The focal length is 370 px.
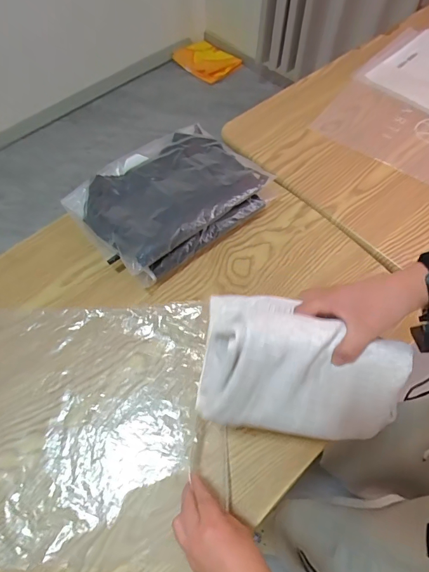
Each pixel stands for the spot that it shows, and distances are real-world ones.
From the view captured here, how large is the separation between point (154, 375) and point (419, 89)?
901mm

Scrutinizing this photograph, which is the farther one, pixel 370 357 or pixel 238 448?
pixel 238 448

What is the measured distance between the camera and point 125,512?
1.550 feet

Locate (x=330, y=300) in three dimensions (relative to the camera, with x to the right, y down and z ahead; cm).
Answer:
(12.5, 1.5, 39.7)

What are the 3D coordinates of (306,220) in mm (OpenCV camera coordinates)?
(174, -124, 701)

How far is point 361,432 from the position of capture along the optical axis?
1.359 ft

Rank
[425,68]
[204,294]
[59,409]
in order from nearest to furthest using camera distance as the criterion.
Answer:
[59,409] < [204,294] < [425,68]

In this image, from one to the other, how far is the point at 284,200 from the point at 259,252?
13.7cm

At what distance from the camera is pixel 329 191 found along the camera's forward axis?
28.75 inches

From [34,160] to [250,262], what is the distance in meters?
1.645

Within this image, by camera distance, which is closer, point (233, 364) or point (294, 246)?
point (233, 364)

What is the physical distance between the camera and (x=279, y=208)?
0.718 meters

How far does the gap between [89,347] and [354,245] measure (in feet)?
1.620

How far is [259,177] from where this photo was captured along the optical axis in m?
0.666

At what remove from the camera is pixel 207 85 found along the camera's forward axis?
6.799 ft

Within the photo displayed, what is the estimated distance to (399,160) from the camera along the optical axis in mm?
778

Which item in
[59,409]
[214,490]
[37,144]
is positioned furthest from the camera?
[37,144]

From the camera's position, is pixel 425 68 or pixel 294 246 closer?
pixel 294 246

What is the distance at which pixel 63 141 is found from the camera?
6.347 ft

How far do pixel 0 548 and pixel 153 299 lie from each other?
37.8 cm

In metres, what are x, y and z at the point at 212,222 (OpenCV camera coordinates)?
(-0.004, -0.105, 0.618)

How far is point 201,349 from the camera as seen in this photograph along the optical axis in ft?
1.854

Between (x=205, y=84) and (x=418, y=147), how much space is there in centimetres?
158.4
